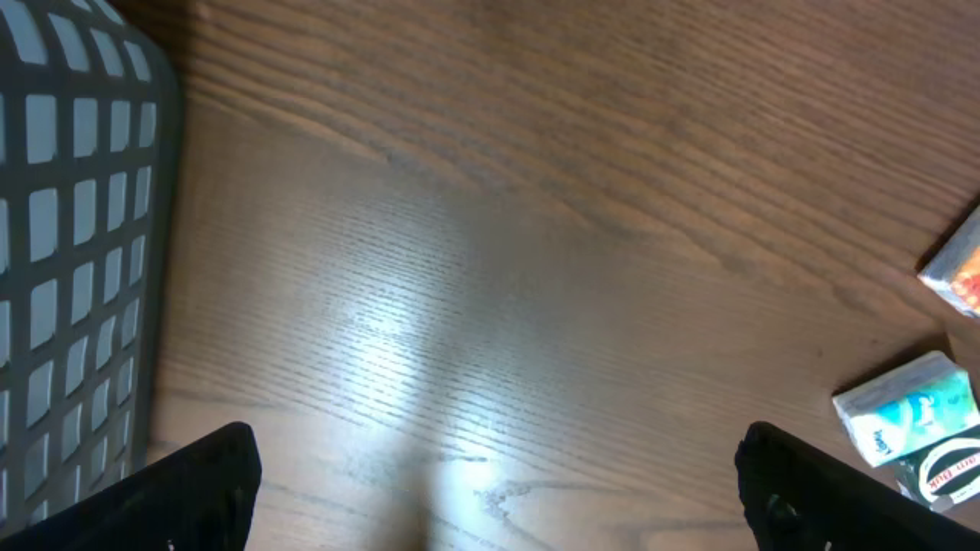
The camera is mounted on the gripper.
Looking down the gripper's axis, the fingertips are behind the green packet at pixel (910, 407) by eighteen centimetres.
To line the gripper up with the green packet at pixel (910, 407), it needs to move twenty-eight centimetres right.
